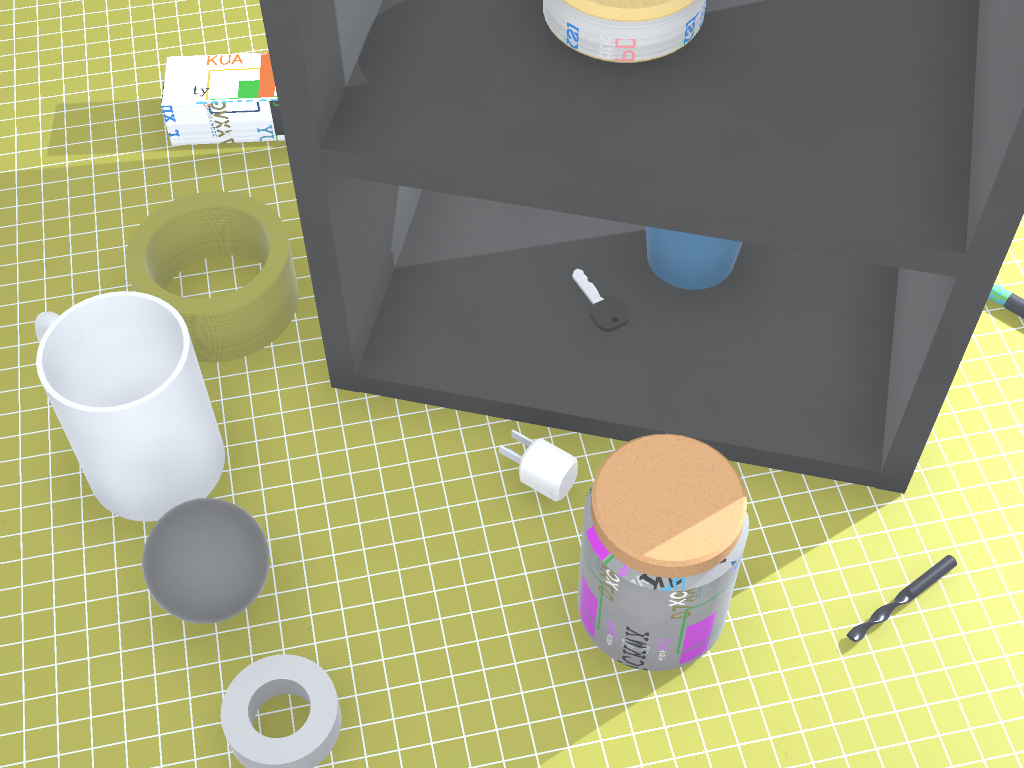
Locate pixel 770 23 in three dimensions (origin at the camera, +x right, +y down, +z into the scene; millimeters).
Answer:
(136, -190, 743)

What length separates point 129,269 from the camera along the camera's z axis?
0.85 metres

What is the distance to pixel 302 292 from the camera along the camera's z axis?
904 mm

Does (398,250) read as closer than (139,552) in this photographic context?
No

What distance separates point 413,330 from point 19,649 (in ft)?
0.95

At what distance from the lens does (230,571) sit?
0.73m

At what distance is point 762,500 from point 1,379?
46.5cm

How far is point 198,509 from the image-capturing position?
0.74m

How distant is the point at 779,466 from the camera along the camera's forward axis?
0.82m

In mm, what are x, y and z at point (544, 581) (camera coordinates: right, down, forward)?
(18, 109, 783)

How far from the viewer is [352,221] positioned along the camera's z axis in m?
0.78

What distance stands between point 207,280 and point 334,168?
239mm

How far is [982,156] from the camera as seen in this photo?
654mm

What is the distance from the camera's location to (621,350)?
0.85m

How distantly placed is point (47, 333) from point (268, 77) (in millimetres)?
295

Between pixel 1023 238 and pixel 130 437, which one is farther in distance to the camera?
pixel 1023 238

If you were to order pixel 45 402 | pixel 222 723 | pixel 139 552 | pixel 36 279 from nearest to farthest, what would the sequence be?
1. pixel 222 723
2. pixel 139 552
3. pixel 45 402
4. pixel 36 279
